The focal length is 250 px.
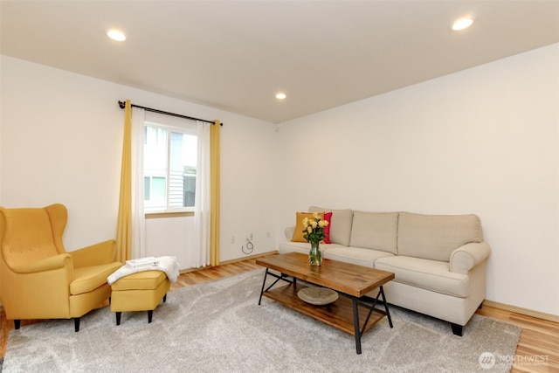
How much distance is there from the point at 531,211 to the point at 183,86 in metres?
4.24

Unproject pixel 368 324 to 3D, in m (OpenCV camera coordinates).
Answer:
(0.72, 1.13, 2.06)

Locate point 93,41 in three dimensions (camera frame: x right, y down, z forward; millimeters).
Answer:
(-1769, -1382, 2408)

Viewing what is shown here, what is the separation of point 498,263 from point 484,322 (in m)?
0.72

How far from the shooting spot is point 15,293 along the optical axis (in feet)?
7.06

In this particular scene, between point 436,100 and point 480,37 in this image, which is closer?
point 480,37

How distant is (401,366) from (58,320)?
298cm

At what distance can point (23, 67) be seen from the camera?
9.03 ft

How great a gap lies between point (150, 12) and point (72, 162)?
2082 millimetres

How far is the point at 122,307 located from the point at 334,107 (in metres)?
3.93

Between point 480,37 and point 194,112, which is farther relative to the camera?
point 194,112

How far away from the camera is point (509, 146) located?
2.66 m

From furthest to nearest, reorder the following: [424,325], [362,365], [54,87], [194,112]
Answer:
1. [194,112]
2. [54,87]
3. [424,325]
4. [362,365]

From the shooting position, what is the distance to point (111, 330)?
2.21 meters

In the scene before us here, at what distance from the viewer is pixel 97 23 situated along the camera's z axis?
2.14 metres

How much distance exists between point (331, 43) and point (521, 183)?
2.40m

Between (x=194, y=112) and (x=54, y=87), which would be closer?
(x=54, y=87)

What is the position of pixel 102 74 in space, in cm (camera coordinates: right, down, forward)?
(-217, -137, 309)

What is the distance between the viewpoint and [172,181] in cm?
390

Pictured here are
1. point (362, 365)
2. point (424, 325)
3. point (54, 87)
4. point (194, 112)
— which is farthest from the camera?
point (194, 112)

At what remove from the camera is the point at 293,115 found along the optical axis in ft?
15.7

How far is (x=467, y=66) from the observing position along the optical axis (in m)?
2.88

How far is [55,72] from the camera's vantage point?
9.62 ft
